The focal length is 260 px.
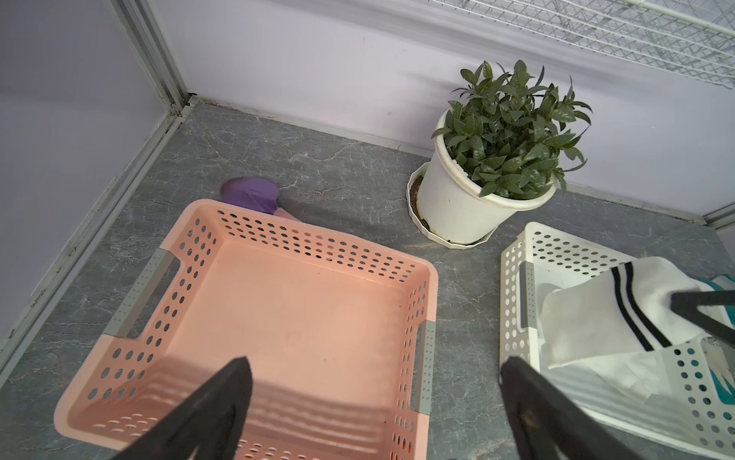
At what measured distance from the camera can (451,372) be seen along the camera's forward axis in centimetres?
33.9

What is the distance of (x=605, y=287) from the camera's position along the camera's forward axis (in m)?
0.28

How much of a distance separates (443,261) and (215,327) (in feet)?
1.07

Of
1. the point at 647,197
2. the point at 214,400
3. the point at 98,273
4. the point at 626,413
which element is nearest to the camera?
the point at 214,400

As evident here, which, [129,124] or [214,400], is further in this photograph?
[129,124]

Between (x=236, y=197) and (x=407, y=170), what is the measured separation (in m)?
0.29

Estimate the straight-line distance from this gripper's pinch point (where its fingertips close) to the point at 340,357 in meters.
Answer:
0.25

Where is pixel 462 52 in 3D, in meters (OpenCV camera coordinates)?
(0.141, -0.250, 0.396)

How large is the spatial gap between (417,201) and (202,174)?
13.64 inches

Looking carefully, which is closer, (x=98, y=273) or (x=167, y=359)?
(x=167, y=359)

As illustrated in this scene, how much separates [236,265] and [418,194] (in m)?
0.29

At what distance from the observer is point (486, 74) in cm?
37.2

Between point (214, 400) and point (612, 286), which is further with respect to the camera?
point (612, 286)

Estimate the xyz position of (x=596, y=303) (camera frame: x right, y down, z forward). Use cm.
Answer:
(25.6, 8.2, 29.2)

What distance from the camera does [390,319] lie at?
0.35 metres

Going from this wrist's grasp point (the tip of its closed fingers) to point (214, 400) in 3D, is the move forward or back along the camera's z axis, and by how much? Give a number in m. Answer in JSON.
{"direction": "back", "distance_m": 0.021}

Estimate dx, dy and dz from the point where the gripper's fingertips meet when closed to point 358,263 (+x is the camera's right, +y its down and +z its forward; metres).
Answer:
(-0.016, -0.005, 0.251)

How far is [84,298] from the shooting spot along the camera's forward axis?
306 mm

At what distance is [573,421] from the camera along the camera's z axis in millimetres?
65

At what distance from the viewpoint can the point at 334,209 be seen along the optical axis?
42.0cm

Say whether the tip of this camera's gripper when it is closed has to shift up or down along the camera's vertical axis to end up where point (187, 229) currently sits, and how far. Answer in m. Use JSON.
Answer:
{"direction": "up", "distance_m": 0.047}

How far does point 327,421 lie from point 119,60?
556 millimetres

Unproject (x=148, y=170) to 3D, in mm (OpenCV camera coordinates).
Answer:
(-342, -80, 396)

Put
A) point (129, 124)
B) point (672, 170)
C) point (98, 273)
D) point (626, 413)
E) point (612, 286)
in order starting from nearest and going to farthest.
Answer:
point (612, 286)
point (98, 273)
point (626, 413)
point (129, 124)
point (672, 170)

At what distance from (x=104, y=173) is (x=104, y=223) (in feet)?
0.33

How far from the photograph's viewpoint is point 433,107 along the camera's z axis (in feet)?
1.55

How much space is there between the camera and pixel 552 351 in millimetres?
345
